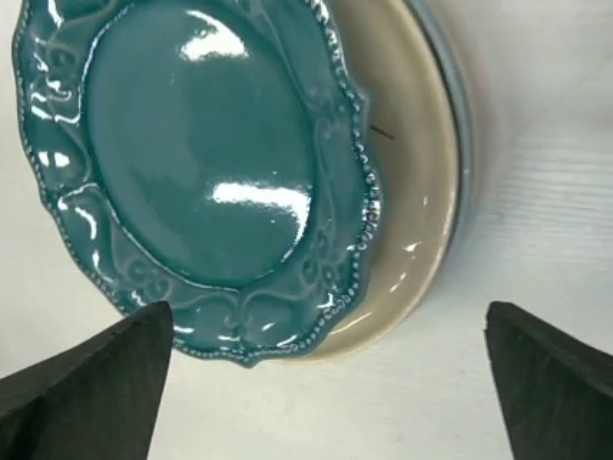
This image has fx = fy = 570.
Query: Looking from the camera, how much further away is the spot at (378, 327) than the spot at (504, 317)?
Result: 11.3 centimetres
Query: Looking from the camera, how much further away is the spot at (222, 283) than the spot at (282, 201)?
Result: 3.6 centimetres
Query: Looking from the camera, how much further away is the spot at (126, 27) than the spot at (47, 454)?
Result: 16.0 centimetres
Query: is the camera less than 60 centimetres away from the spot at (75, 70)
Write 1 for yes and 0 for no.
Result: 1
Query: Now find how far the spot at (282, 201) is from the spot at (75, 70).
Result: 12.2 centimetres
